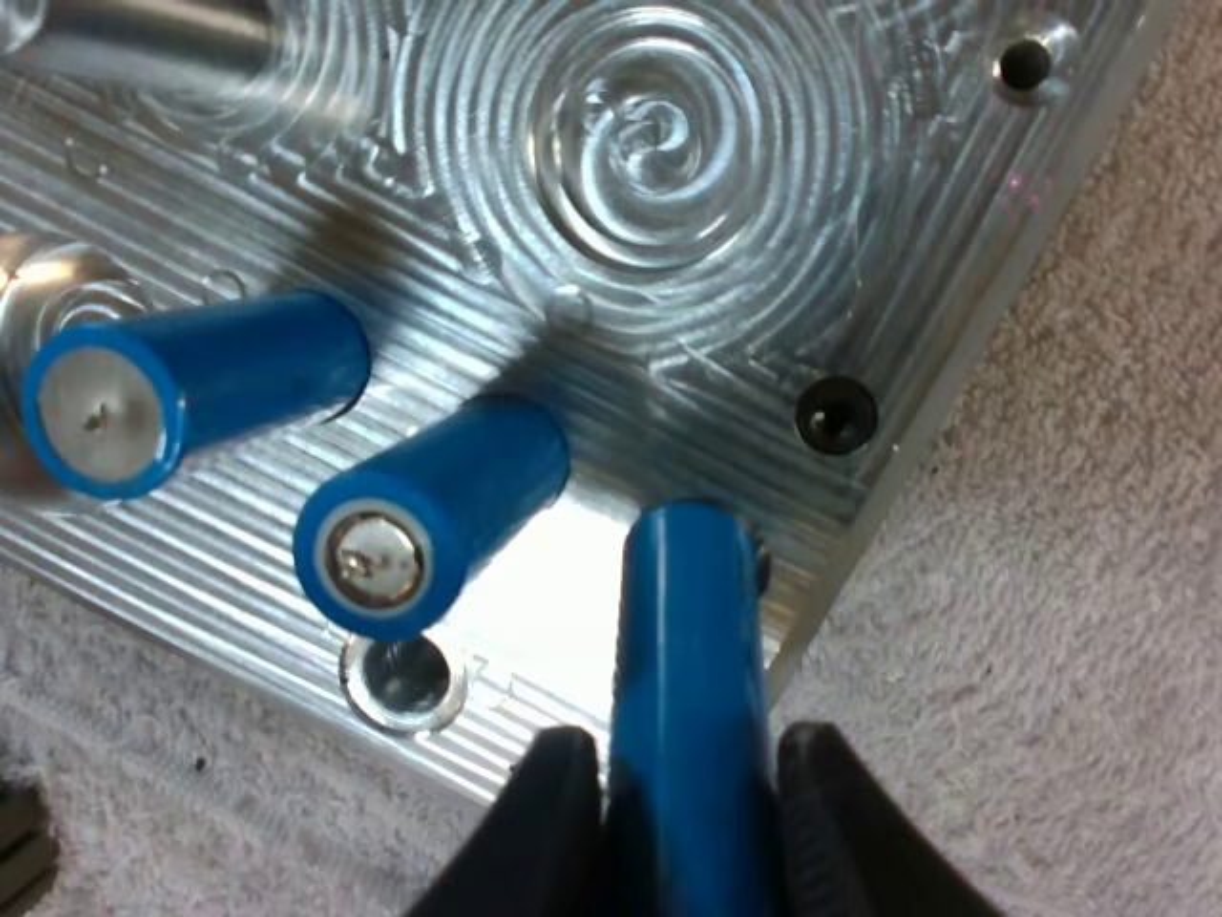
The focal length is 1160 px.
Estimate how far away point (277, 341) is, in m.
0.139
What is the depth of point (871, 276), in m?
0.147
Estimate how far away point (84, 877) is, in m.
0.262
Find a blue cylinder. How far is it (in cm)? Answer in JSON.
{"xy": [392, 535], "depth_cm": 11.6}
